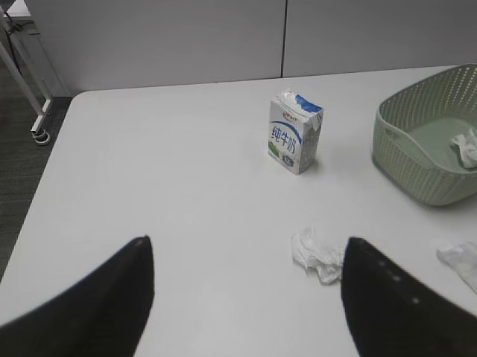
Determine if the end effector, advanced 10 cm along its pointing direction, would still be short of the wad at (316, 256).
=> Yes.
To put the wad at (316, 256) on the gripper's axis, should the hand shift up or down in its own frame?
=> Move the gripper down.
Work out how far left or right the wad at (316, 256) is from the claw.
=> That's 3 in right.
